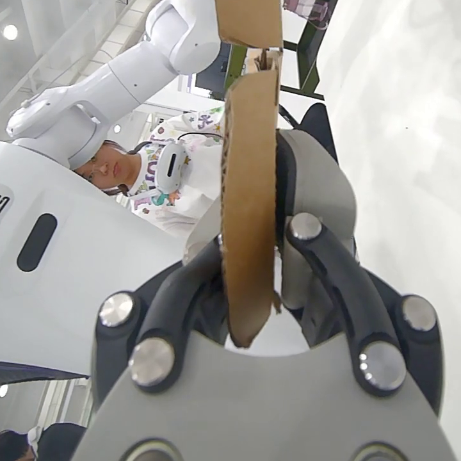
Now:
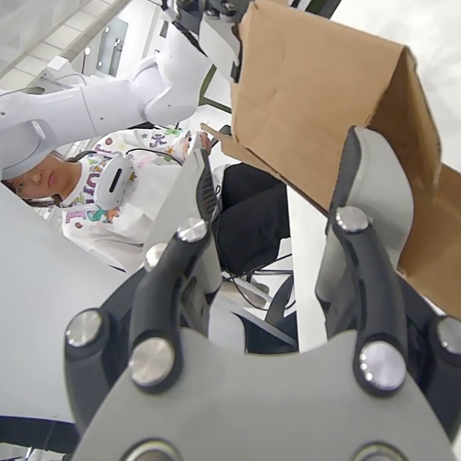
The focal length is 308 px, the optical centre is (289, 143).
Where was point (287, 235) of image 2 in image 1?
hidden
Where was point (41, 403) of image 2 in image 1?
hidden
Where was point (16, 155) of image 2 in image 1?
[75, 143]
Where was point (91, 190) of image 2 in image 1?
[152, 177]
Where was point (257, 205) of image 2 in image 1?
hidden
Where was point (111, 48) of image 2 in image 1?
hidden
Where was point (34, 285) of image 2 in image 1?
[109, 253]
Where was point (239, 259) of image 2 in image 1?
hidden
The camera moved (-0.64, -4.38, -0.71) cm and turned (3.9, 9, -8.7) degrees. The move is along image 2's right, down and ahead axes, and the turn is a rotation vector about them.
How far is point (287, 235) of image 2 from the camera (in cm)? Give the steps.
Match in image 1: hidden, so can't triangulate
Depth ~ 79.2 cm
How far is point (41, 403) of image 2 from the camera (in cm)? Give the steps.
Match in image 1: hidden, so can't triangulate
Depth ~ 32.5 cm
